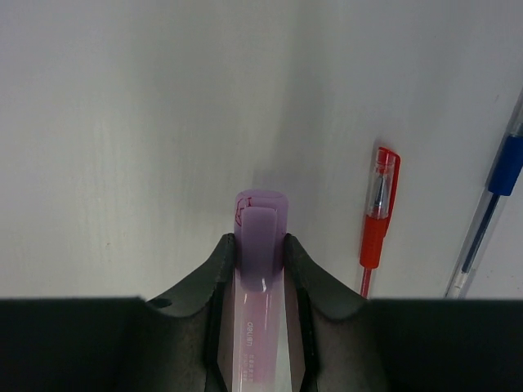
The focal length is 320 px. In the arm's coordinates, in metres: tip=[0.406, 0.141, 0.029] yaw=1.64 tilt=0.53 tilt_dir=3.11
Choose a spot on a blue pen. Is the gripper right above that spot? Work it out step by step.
Blue pen: pixel (493, 196)
Going straight down, the gripper lands at: (261, 241)
Gap right in the image ~ 0.124 m
Gap up in the image ~ 0.012 m
Image right, in the arm's axes = (cos(yaw), sin(yaw)) = (cos(1.64), sin(1.64)) = (-0.069, 0.998)
Image up, in the arm's axes = (-sin(yaw), cos(yaw)) = (-0.998, -0.069)
Move = gap right * image right + gap up * image up = 0.124 * (-0.069, 0.998) + 0.012 * (-0.998, -0.069) = (-0.021, 0.123) m
New position = tip + move = (0.406, 0.141) + (-0.021, 0.123) = (0.385, 0.264) m
Distance to move = sqrt((-0.021)**2 + 0.123**2) = 0.125 m
Lined up (within 0.02 m)? 0.125 >= 0.02, so no
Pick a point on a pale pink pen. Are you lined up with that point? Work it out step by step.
Pale pink pen: pixel (261, 224)
Going straight down, the gripper lands at: (261, 241)
Gap right in the image ~ 0.000 m
Gap up in the image ~ 0.012 m
Image right, in the arm's axes = (cos(yaw), sin(yaw)) = (cos(1.64), sin(1.64)) = (-0.069, 0.998)
Image up, in the arm's axes = (-sin(yaw), cos(yaw)) = (-0.998, -0.069)
Move = gap right * image right + gap up * image up = 0.000 * (-0.069, 0.998) + 0.012 * (-0.998, -0.069) = (-0.012, -0.001) m
New position = tip + move = (0.406, 0.141) + (-0.012, -0.001) = (0.394, 0.140) m
Distance to move = sqrt((-0.012)**2 + (-0.001)**2) = 0.012 m
Lined up (within 0.02 m)? 0.012 < 0.02, so yes
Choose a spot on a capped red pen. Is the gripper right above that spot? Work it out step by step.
Capped red pen: pixel (376, 219)
Going straight down, the gripper lands at: (261, 241)
Gap right in the image ~ 0.060 m
Gap up in the image ~ 0.003 m
Image right, in the arm's axes = (cos(yaw), sin(yaw)) = (cos(1.64), sin(1.64)) = (-0.069, 0.998)
Image up, in the arm's axes = (-sin(yaw), cos(yaw)) = (-0.998, -0.069)
Move = gap right * image right + gap up * image up = 0.060 * (-0.069, 0.998) + 0.003 * (-0.998, -0.069) = (-0.007, 0.060) m
New position = tip + move = (0.406, 0.141) + (-0.007, 0.060) = (0.399, 0.201) m
Distance to move = sqrt((-0.007)**2 + 0.060**2) = 0.060 m
Lined up (within 0.02 m)? 0.060 >= 0.02, so no
